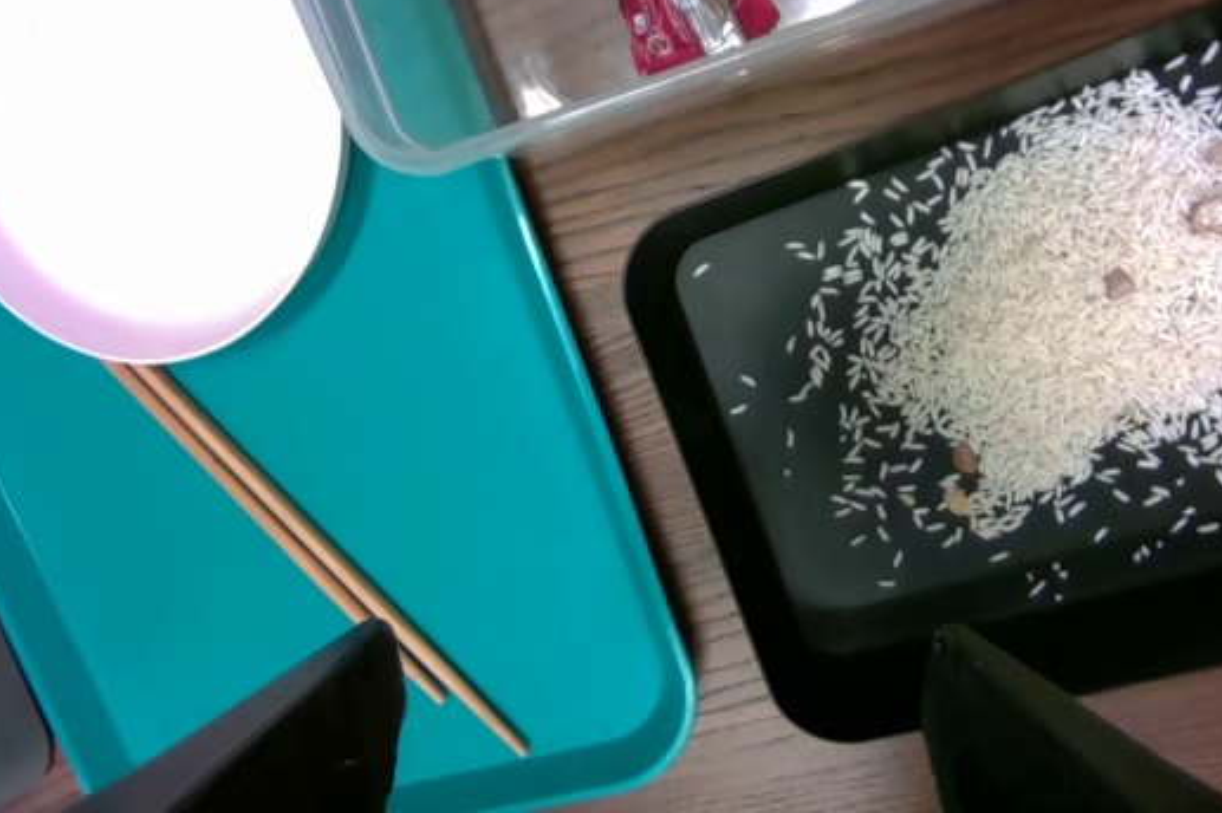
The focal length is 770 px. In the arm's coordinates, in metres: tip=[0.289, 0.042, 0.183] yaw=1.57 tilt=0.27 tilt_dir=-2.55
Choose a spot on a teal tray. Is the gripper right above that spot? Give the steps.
Teal tray: pixel (407, 400)
Where the gripper would land: (742, 374)
Gap right in the image ≈ -0.132 m
Gap up in the image ≈ -0.015 m
Image right, in the arm's axes = (cos(yaw), sin(yaw)) = (cos(1.57), sin(1.57)) = (0.001, 1.000)
Image up, in the arm's axes = (-sin(yaw), cos(yaw)) = (-1.000, 0.001)
Move = gap right × image right + gap up × image up = -0.132 × (0.001, 1.000) + (-0.015) × (-1.000, 0.001) = (0.015, -0.132) m
New position = tip + move = (0.289, 0.042) + (0.015, -0.132) = (0.304, -0.090) m
Distance to move = √(0.015² + (-0.132)²) = 0.133 m
Lined up (within 0.02 m)? 0.133 ≥ 0.02, so no
